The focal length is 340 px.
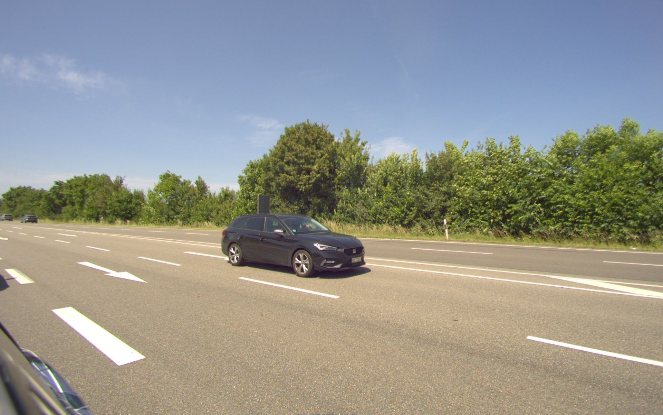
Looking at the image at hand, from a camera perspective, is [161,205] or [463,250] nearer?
[463,250]

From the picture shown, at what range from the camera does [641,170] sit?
15412 mm

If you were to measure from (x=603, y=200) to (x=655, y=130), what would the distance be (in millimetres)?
4721

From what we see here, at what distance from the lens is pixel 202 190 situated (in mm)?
45526

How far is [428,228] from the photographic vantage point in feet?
70.4

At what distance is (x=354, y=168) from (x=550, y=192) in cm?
1269

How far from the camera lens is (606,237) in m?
15.3

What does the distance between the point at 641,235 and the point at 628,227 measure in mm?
1075

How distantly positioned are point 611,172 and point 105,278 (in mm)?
20376

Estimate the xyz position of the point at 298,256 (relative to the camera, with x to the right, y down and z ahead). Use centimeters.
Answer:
(-65, 117, 819)

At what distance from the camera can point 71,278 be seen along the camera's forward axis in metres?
8.07

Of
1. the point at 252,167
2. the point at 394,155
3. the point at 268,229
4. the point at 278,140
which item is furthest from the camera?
the point at 252,167

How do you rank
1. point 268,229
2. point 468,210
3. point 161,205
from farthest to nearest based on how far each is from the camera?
1. point 161,205
2. point 468,210
3. point 268,229

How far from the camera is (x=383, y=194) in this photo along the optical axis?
24.8 metres

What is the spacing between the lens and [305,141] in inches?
1108

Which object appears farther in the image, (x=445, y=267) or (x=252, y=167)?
(x=252, y=167)

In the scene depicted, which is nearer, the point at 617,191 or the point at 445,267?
the point at 445,267

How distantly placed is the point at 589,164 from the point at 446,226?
7.59 meters

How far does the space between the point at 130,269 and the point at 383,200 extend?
18055mm

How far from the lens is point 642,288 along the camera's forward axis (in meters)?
6.52

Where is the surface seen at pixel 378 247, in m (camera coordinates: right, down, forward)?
(2.26, 1.71, 14.78)

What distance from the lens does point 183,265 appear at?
1000 centimetres

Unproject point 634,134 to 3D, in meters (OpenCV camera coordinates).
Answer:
(14.65, -3.32, 16.37)
